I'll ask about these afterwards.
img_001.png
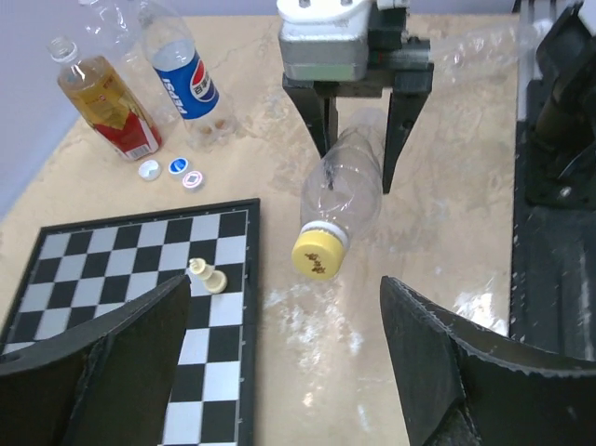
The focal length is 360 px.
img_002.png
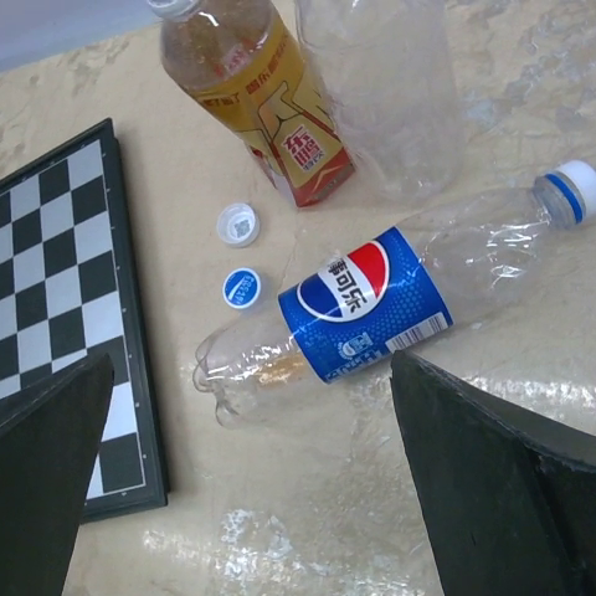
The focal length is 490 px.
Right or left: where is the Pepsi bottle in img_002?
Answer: right
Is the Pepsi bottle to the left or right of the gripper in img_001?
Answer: left
